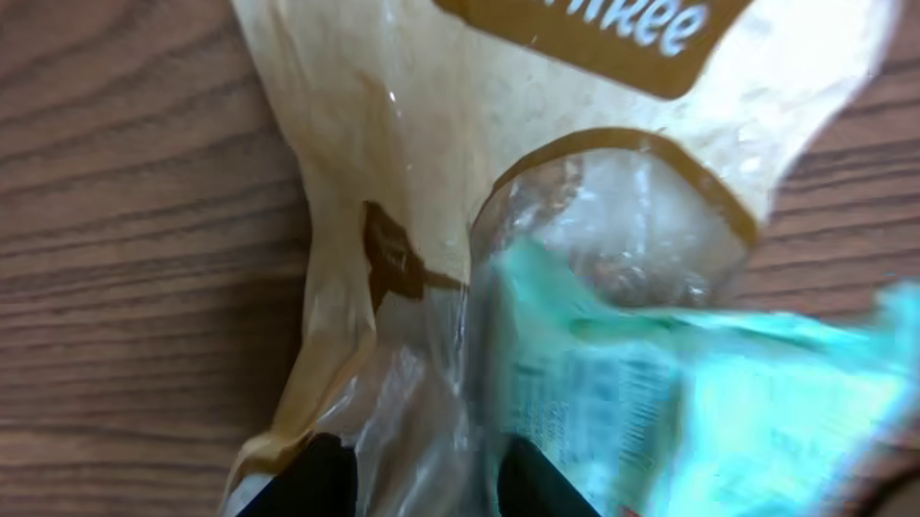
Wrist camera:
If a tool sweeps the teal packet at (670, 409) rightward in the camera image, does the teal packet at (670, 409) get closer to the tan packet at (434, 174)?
no
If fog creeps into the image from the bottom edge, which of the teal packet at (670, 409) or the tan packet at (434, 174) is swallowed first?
the teal packet
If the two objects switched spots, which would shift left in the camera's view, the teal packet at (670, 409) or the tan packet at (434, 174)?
the teal packet
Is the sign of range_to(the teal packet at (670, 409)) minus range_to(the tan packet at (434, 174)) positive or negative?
negative
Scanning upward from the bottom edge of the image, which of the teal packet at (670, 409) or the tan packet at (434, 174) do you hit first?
the teal packet
